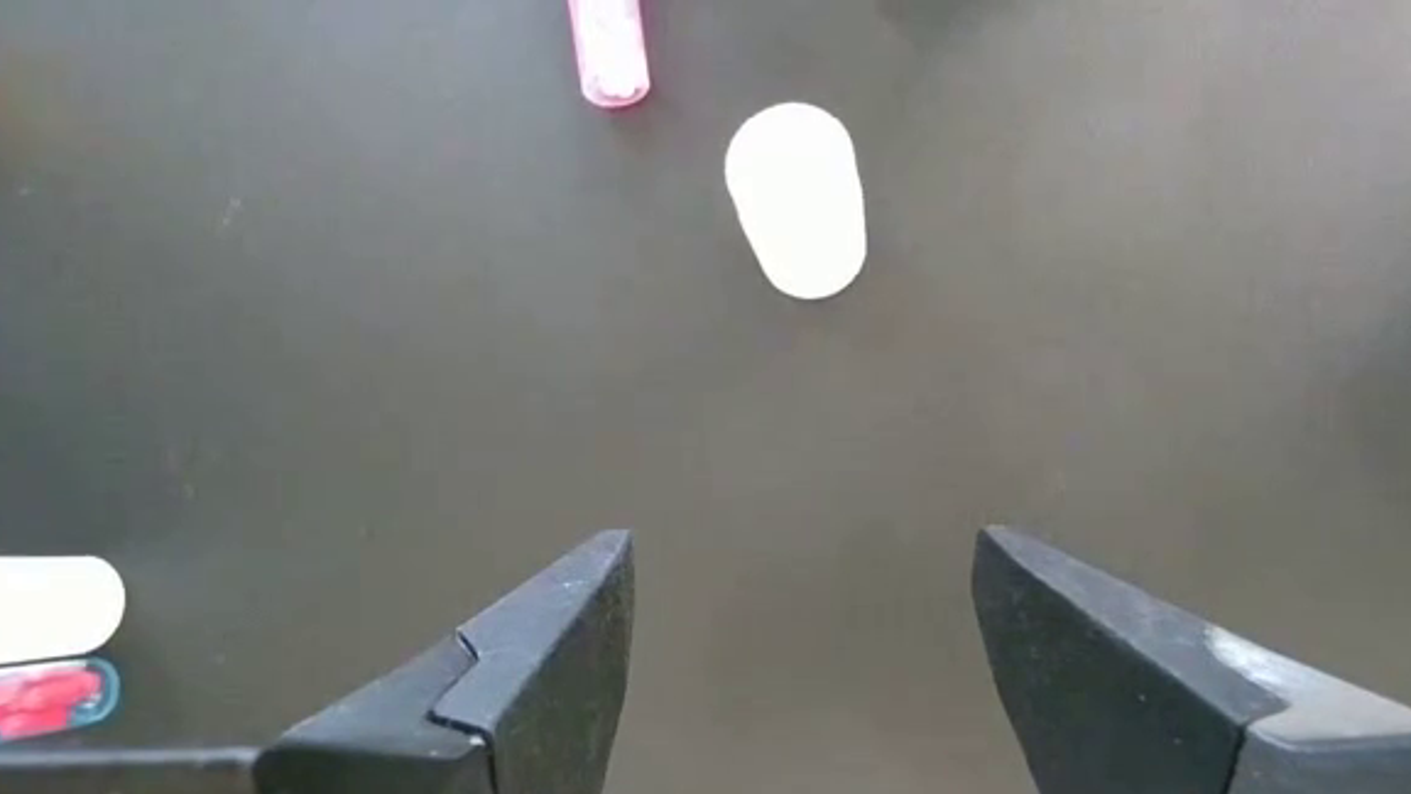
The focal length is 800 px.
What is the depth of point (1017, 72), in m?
0.25
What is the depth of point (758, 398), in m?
0.25
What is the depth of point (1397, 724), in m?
0.06
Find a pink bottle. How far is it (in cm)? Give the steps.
Position in the image: (601, 72)
Endpoints: (575, 57), (643, 47)
Size in pixels = sqrt((643 - 575)**2 + (57 - 47)**2) = 69 px
Real size ~ 2.3 cm
Depth = focal length * real size / size in pixels = 800 * 2.3 / 69 = 26.7 cm
